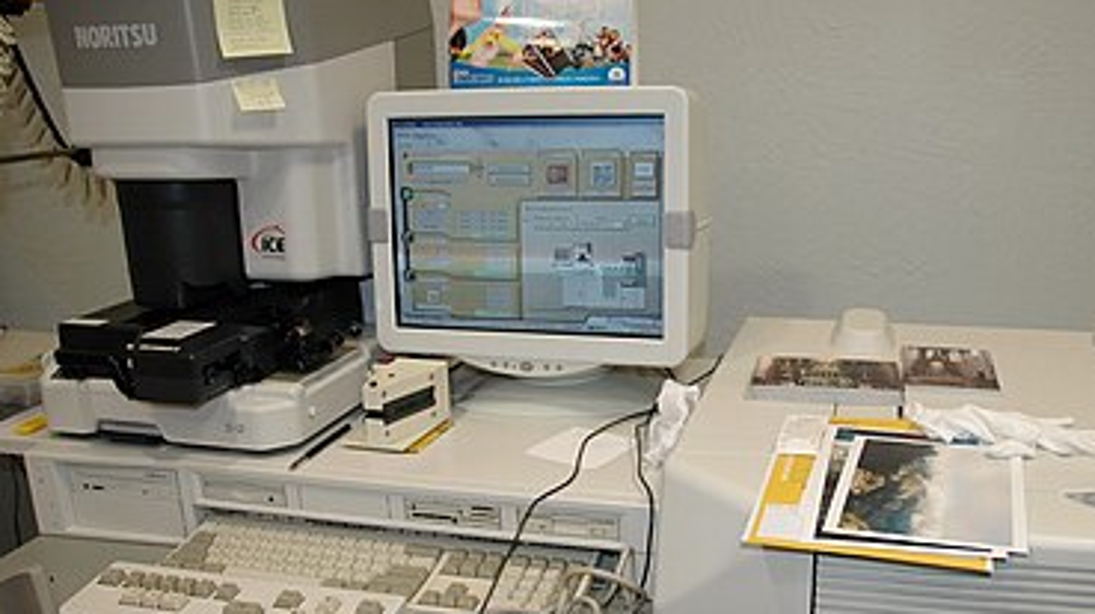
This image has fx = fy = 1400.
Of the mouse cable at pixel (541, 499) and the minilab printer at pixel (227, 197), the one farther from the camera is the minilab printer.
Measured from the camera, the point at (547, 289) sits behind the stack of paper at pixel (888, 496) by 0.45 m.
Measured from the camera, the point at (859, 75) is 2.27 m away.
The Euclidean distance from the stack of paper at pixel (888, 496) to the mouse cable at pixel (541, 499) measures 0.46 m.
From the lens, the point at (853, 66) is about 2.27 m away.
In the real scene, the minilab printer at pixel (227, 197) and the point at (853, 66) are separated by 1.01 m, point to point.
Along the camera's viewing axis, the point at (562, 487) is 1.75 m out.
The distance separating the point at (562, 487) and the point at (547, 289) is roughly 0.33 m.
